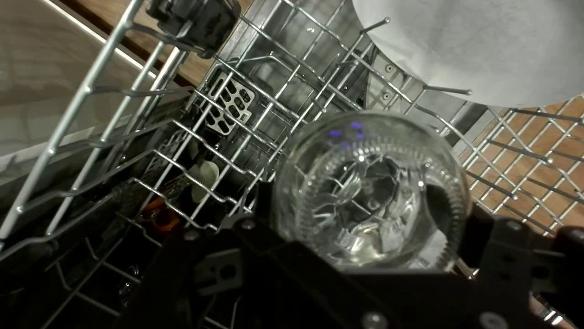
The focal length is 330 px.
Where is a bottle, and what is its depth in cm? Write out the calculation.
Position in the image: (369, 183)
Opposite edges: (273, 187), (469, 194)
Size in the image = √((469 - 273)² + (194 - 187)²) = 196 px
True size ≈ 7.8 cm
Depth = focal length × true size / size in the image = 330 × 7.8 / 196 = 13.1 cm
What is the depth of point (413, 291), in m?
0.090
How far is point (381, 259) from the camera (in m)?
0.141
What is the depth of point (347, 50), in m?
0.352
